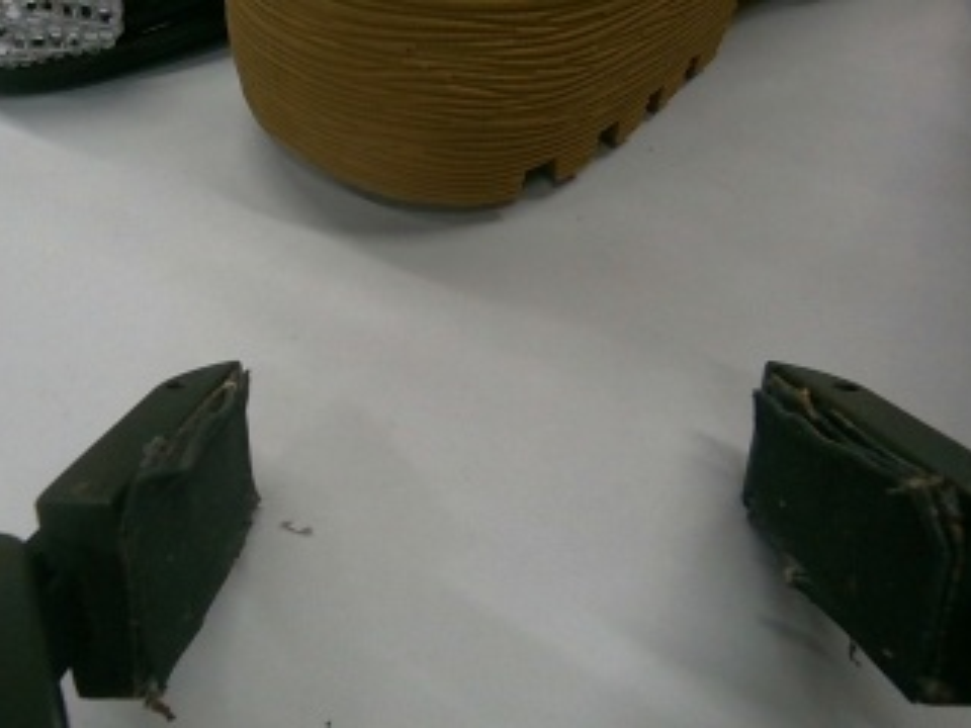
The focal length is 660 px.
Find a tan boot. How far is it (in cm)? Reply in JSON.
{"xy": [468, 92], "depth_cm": 11.3}
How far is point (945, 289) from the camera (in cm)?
12.7
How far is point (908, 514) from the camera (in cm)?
6.2
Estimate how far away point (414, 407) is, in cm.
11.4
